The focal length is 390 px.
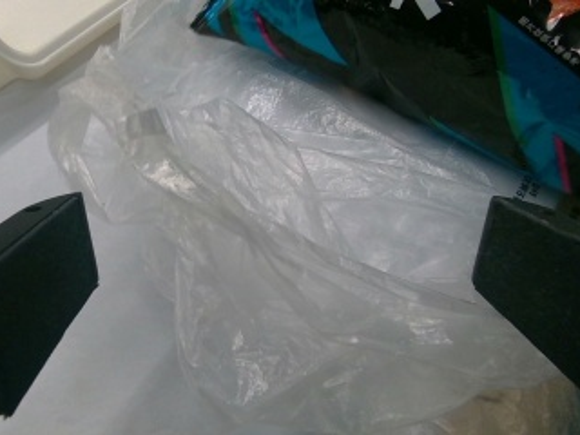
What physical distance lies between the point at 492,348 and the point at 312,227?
0.218 ft

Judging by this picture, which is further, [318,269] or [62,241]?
[318,269]

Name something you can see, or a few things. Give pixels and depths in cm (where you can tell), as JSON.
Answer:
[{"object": "clear plastic bag", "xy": [281, 225]}, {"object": "chip bag", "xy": [435, 62], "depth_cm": 14.2}]

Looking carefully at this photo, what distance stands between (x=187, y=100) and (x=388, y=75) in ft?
0.307

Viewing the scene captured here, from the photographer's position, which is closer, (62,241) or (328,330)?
(62,241)

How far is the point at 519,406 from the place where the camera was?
103 mm

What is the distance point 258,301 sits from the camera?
0.418 ft

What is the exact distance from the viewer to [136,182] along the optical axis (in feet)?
0.537

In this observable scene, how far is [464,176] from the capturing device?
0.156m

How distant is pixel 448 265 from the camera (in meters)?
0.134

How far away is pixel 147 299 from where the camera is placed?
140 millimetres

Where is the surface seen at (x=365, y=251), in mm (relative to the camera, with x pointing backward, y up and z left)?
(-139, -12, -26)

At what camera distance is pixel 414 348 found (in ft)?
0.378

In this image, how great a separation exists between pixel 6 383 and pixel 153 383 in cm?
7.3

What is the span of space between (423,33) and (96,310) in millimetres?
152

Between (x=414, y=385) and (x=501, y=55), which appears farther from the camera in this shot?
(x=501, y=55)

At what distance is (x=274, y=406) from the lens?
10.5 cm

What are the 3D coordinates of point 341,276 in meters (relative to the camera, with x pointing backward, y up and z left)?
(-0.131, -0.019, -0.017)
